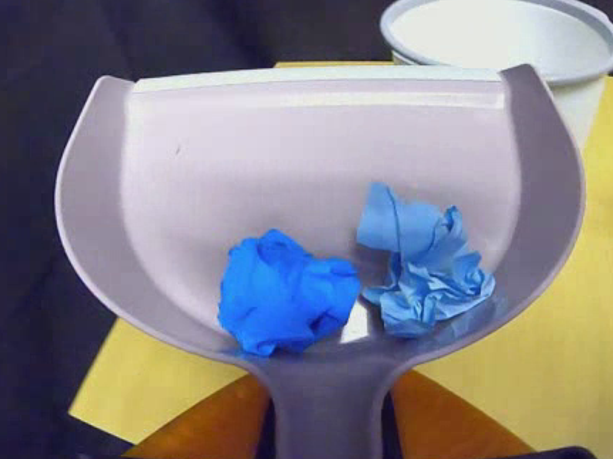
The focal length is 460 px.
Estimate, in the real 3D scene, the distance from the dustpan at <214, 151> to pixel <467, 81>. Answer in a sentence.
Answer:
It's about 10.8 cm.
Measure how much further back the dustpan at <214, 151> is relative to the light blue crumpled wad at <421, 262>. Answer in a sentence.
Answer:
The dustpan at <214, 151> is 2.7 cm farther back.
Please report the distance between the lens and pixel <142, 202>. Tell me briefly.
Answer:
Somewhere near 17.4 cm.
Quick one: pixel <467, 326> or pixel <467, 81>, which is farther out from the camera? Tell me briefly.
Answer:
pixel <467, 81>
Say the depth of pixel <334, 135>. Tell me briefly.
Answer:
Looks like 17.3 cm.
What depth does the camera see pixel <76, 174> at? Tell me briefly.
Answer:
Somewhere near 15.4 cm.
